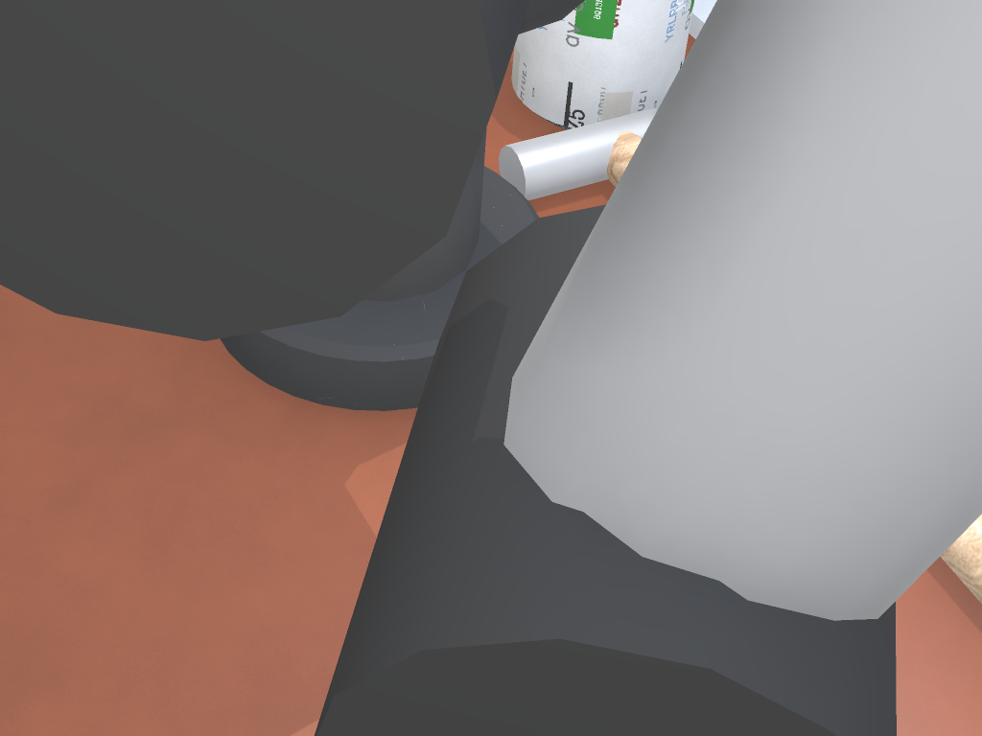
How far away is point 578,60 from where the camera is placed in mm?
696

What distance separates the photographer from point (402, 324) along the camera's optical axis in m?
0.573

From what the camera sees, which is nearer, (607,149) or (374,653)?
(374,653)

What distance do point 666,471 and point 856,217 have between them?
0.056 m

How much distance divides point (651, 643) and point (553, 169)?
0.467 m

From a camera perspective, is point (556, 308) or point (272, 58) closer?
point (272, 58)

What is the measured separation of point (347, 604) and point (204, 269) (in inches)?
12.73

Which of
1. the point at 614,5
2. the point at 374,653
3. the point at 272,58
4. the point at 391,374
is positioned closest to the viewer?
the point at 272,58

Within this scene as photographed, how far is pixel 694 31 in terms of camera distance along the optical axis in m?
0.797

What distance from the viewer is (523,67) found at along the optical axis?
0.724 meters

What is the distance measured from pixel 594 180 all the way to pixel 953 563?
0.252 metres

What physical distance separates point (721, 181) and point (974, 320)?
0.038m

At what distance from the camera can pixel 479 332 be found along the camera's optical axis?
0.301 m

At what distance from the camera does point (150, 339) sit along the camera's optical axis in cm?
60.9

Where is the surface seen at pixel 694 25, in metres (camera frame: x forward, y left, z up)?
(0.795, -0.109, 0.183)

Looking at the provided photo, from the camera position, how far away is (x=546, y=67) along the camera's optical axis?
2.324ft

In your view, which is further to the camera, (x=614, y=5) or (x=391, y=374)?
(x=614, y=5)

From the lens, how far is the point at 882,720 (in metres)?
0.248

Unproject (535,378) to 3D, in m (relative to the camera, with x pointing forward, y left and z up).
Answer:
(0.257, -0.008, -0.002)

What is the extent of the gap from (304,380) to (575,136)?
7.46 inches

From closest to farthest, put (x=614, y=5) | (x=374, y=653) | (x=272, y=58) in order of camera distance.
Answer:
1. (x=272, y=58)
2. (x=374, y=653)
3. (x=614, y=5)

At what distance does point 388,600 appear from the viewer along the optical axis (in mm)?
256

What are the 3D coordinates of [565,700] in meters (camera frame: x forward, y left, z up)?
(0.237, -0.012, -0.053)
